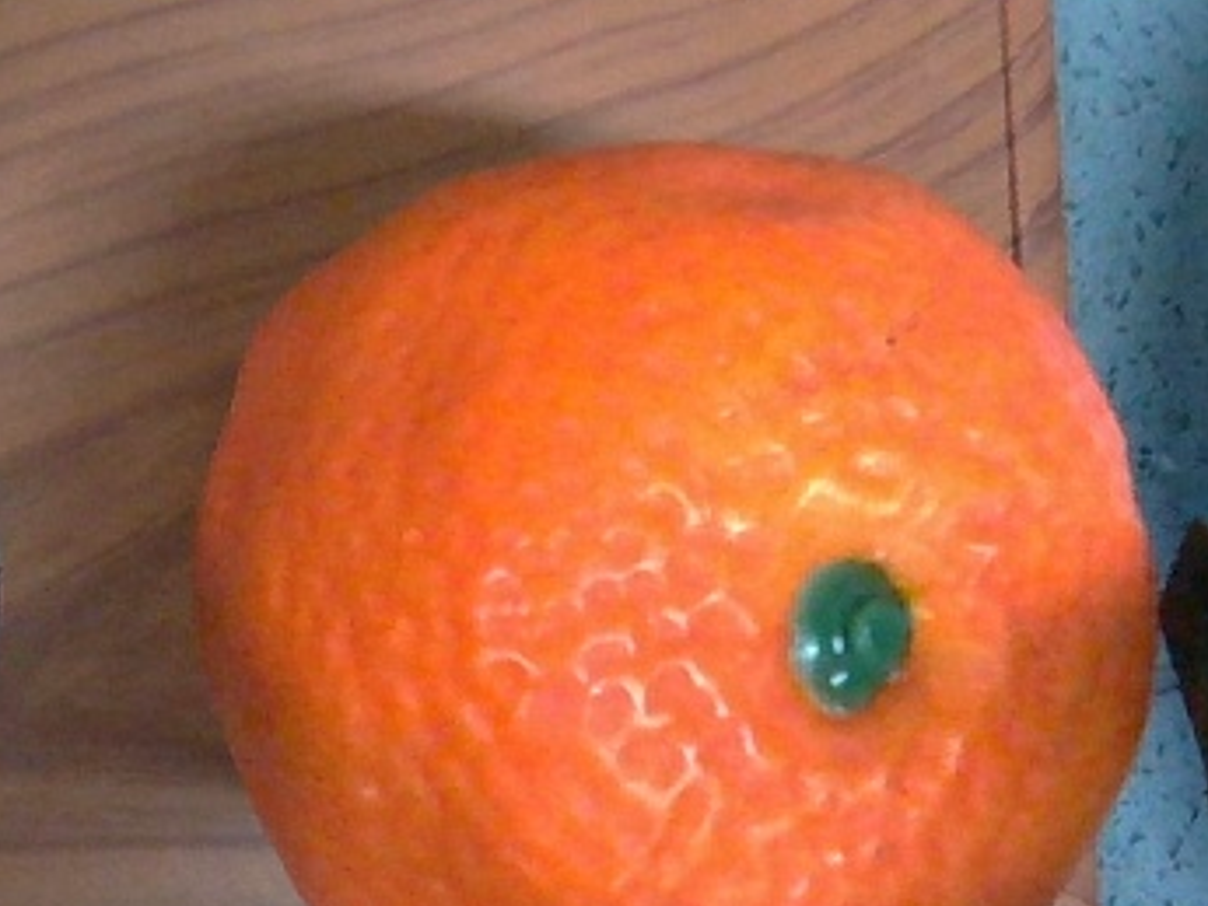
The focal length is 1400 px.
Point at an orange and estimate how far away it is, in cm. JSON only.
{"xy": [628, 414], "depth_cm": 8.5}
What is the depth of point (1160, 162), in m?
0.20
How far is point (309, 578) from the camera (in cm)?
9.3
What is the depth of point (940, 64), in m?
0.17
